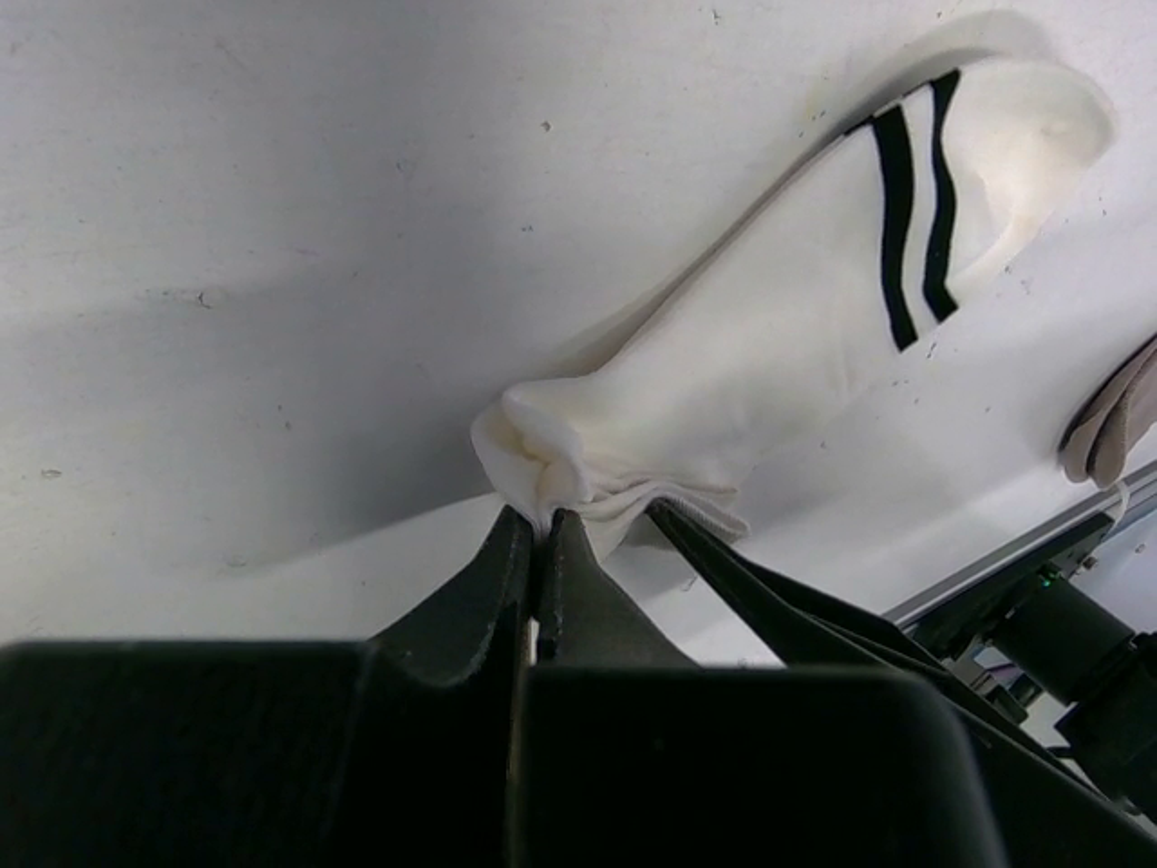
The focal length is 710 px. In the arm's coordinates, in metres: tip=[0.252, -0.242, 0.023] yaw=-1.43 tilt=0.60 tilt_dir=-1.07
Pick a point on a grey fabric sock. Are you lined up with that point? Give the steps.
Grey fabric sock: at (1114, 420)
Spot straight below the gripper: (531, 502)
Error right in the picture ≈ 0.312 m
Error up in the picture ≈ -0.097 m (measured parallel to the ground, though from here the point appears above the landing spot)
Picture right, in the arm's axes = (cos(yaw), sin(yaw)) = (cos(-1.43), sin(-1.43)) = (0.140, -0.990)
Picture up, in the arm's axes = (-sin(yaw), cos(yaw)) = (0.990, 0.140)
Move = error right × picture right + error up × picture up = 0.312 × (0.140, -0.990) + (-0.097) × (0.990, 0.140) = (-0.052, -0.322) m
Goal = tip + move = (0.252, -0.242) + (-0.052, -0.322) = (0.200, -0.564) m
Distance to move = √((-0.052)² + (-0.322)²) = 0.326 m
Lined up (within 0.02 m)? 0.326 ≥ 0.02, so no
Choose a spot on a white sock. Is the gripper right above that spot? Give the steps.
White sock: at (890, 234)
Spot straight below the gripper: (531, 502)
Error right in the picture ≈ 0.101 m
Error up in the picture ≈ 0.039 m
Picture right, in the arm's axes = (cos(yaw), sin(yaw)) = (cos(-1.43), sin(-1.43)) = (0.140, -0.990)
Picture up, in the arm's axes = (-sin(yaw), cos(yaw)) = (0.990, 0.140)
Move = error right × picture right + error up × picture up = 0.101 × (0.140, -0.990) + 0.039 × (0.990, 0.140) = (0.053, -0.095) m
Goal = tip + move = (0.252, -0.242) + (0.053, -0.095) = (0.305, -0.337) m
Distance to move = √(0.053² + (-0.095)²) = 0.109 m
Lined up (within 0.02 m)? 0.109 ≥ 0.02, so no
